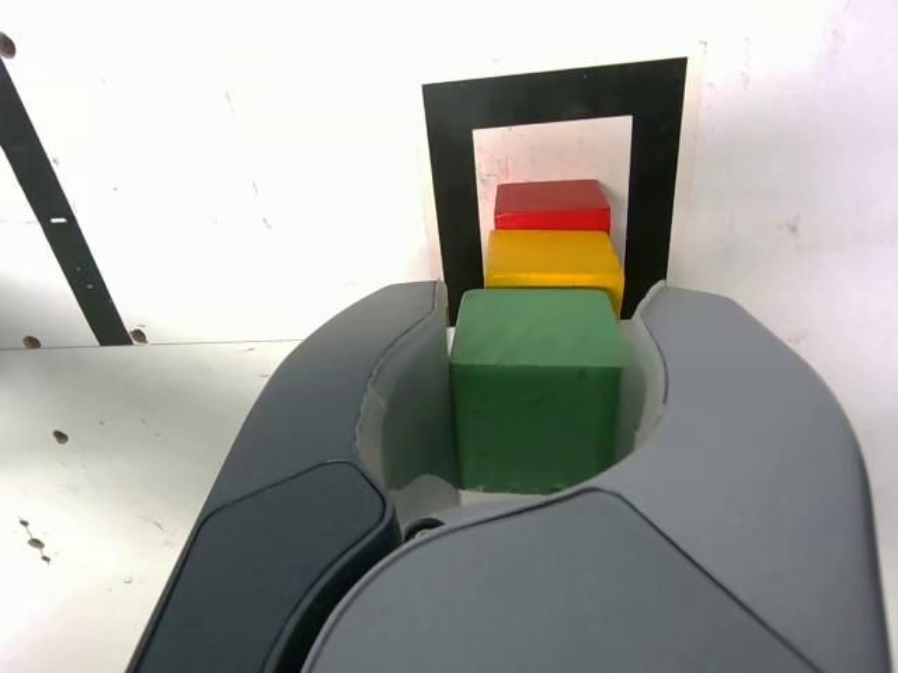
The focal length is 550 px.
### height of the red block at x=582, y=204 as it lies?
Approx. 4.1 cm.

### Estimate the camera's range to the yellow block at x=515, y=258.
Approx. 17.4 cm.

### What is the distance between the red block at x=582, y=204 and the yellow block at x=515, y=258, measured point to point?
Approx. 3.9 cm.

